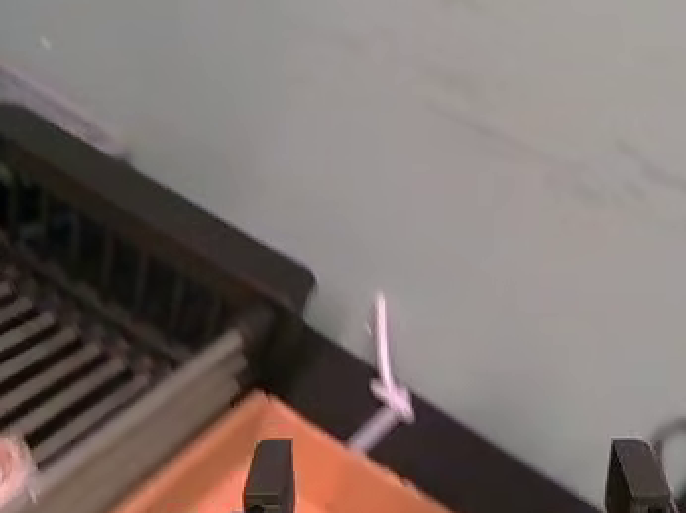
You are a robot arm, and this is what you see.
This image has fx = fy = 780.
Query: closer to camera: the spot at (x=556, y=302) or the spot at (x=165, y=88)?
Result: Should be the spot at (x=556, y=302).
Query: Work out how far the spot at (x=653, y=210) is from the camera's viewpoint.
Result: Its depth is about 35.1 cm.
Query: Say the depth of the spot at (x=151, y=418).
Result: That's 30.5 cm.
Query: How far into the scene is the spot at (x=375, y=22), counting from the camera?
Result: 39.9 cm from the camera.
Query: Give me the depth of the spot at (x=334, y=309).
Result: 48.0 cm from the camera.
Query: Tell me the distance from the viewpoint to the spot at (x=171, y=199).
Result: About 40.1 cm.
